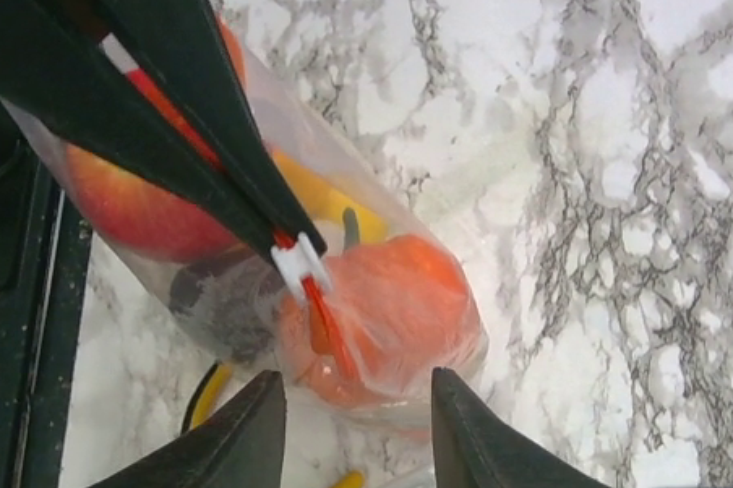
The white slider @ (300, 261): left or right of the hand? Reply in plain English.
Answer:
In the photo, the white slider @ (300, 261) is found to the left of the gripper.
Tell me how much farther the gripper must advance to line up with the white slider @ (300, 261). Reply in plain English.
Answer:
The axial distance from the jaws to the white slider @ (300, 261) is 2.9 cm.
